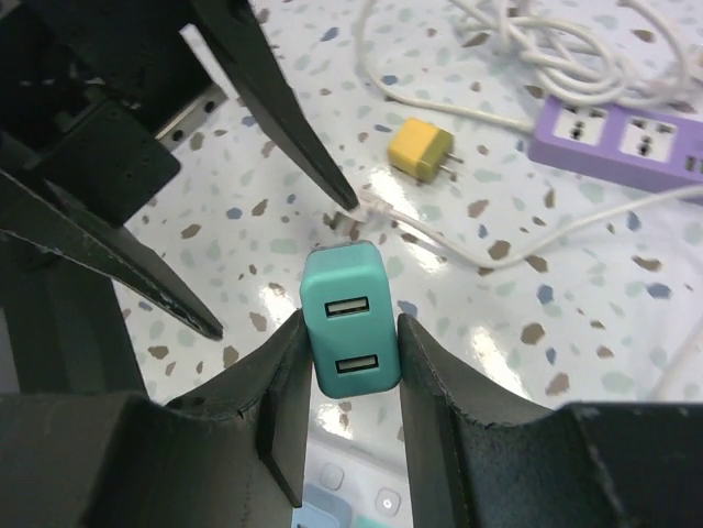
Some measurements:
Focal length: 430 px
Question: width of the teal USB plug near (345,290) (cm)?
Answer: About 2.5 cm

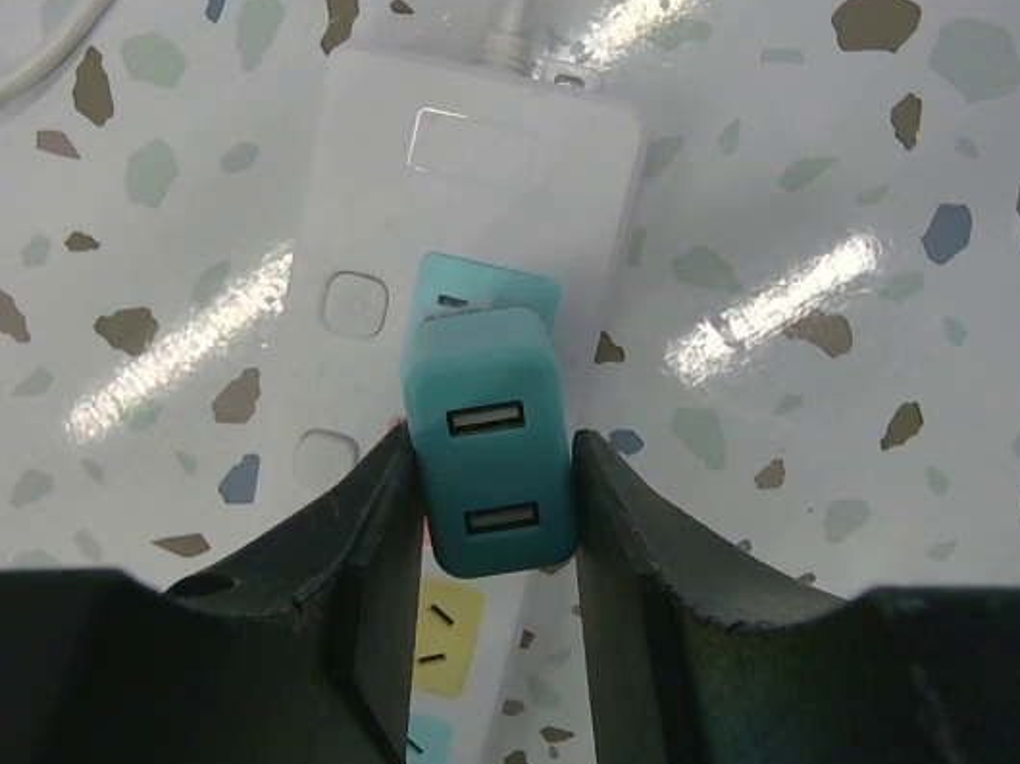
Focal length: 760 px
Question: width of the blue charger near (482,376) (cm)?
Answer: About 2.6 cm

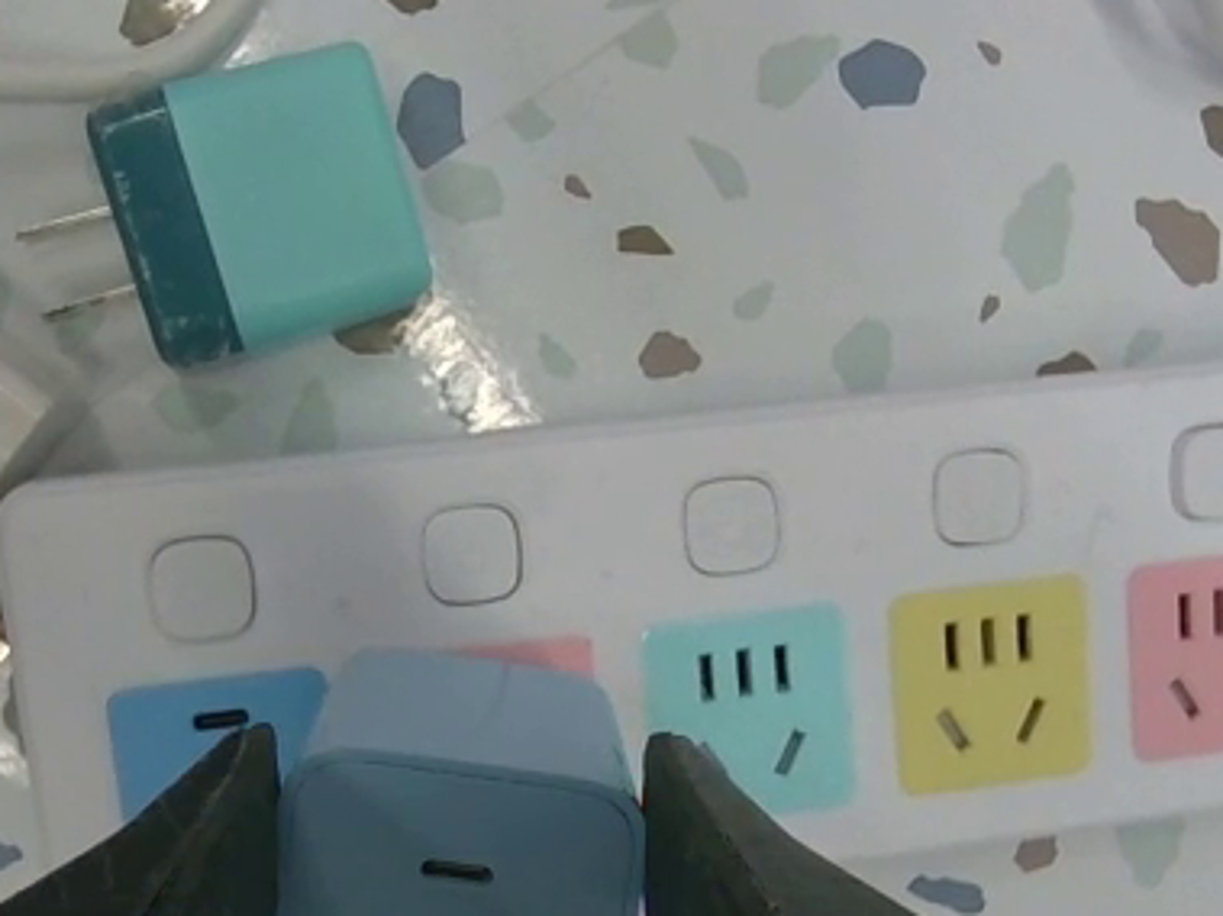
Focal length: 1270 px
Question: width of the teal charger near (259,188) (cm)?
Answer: About 4.4 cm

